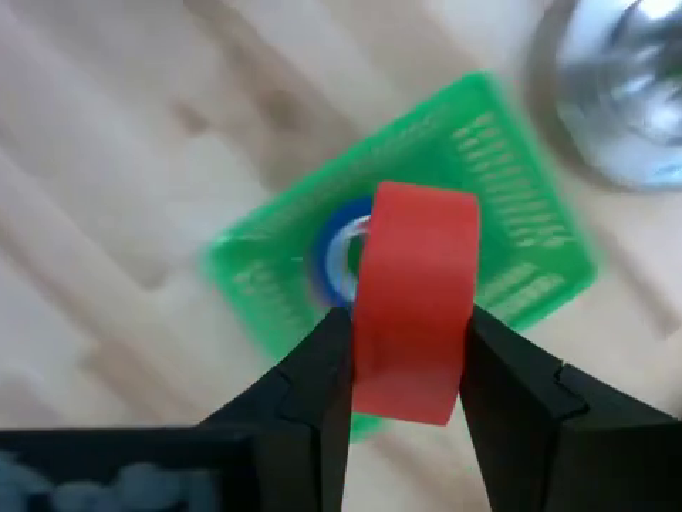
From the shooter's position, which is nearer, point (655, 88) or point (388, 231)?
point (388, 231)

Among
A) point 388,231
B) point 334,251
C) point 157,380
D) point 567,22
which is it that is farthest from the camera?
point 157,380

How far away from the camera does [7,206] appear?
259 mm

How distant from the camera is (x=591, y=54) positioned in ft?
0.760

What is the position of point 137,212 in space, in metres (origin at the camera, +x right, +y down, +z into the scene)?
(-0.112, -0.024, 0.262)

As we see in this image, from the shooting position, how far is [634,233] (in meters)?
0.270

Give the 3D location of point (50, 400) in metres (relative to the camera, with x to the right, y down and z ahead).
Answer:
(-0.165, 0.082, 0.272)

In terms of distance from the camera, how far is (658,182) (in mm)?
241

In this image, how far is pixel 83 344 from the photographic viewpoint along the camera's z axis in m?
0.269

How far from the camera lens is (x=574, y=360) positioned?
0.912 feet

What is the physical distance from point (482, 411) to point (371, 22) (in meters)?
0.234

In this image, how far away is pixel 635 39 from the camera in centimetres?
22.5

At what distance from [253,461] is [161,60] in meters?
0.264

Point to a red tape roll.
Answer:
[409,297]

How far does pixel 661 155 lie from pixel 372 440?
9.22 inches

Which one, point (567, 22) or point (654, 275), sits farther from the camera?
point (654, 275)

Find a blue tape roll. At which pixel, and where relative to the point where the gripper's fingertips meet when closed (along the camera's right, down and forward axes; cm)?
(341,249), offset (-1.7, -2.1, 10.6)

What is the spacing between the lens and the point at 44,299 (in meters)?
0.265
